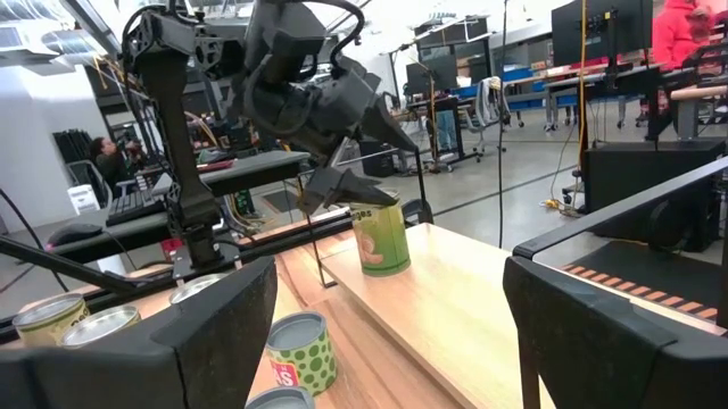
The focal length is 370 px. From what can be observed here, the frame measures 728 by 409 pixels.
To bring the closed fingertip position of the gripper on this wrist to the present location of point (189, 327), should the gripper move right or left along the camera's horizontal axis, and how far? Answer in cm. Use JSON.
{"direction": "left", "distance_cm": 4.0}

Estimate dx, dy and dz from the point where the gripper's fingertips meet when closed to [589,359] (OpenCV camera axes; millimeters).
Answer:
(36, 12, -36)

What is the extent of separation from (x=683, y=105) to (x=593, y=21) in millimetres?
723

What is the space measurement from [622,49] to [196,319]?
286.4 centimetres

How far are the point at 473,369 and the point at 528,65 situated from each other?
520.8 cm

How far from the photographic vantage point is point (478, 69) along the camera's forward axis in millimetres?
4711

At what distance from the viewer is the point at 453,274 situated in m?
0.444

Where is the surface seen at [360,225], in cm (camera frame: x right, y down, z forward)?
(-0.1, 2.5, 47.0)

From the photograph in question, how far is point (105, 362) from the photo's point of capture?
4.4cm

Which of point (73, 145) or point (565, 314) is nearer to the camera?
point (565, 314)

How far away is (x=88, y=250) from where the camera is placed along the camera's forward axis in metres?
0.873

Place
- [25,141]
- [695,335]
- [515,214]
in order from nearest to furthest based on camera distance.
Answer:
[695,335], [515,214], [25,141]

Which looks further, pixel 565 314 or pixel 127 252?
pixel 127 252

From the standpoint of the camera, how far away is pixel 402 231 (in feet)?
1.575

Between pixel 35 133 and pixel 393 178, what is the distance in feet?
14.881

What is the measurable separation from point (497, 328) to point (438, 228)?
276mm

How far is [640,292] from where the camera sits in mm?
1677

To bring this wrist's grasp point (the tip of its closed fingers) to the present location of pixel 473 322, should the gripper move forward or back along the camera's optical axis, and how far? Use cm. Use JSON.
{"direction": "forward", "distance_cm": 24.0}

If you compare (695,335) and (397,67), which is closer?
(695,335)

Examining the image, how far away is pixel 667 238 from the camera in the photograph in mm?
1891

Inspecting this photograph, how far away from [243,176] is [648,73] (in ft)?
8.459

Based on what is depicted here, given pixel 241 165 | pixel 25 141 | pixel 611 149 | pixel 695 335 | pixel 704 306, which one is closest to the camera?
pixel 695 335

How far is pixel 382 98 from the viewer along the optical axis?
42.7 centimetres

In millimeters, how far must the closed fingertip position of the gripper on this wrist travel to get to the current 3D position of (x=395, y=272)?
374

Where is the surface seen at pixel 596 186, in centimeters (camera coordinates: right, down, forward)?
(139.3, -11.4, 216.1)

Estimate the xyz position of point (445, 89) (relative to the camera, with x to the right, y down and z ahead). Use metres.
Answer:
(1.015, -1.404, 4.415)

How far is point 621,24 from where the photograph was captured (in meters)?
2.172
